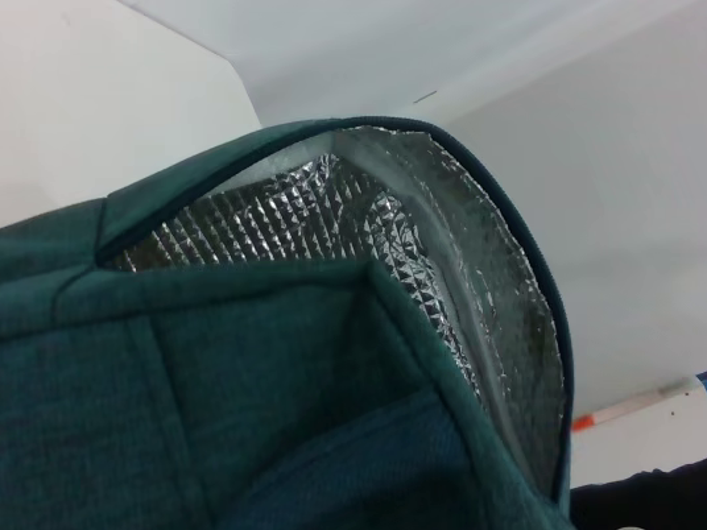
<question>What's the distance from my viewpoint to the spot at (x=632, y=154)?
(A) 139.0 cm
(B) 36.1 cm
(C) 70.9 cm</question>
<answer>(A)</answer>
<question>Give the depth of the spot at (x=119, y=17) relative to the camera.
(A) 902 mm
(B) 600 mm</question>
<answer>(B)</answer>
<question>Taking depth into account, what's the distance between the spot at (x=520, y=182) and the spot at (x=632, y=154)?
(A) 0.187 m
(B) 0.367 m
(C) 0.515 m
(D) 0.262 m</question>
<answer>(A)</answer>
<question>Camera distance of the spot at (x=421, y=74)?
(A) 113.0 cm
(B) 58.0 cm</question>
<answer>(A)</answer>
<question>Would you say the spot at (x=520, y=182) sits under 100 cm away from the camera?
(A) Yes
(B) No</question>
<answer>(B)</answer>
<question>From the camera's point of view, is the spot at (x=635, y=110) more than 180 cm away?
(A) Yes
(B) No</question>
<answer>(B)</answer>
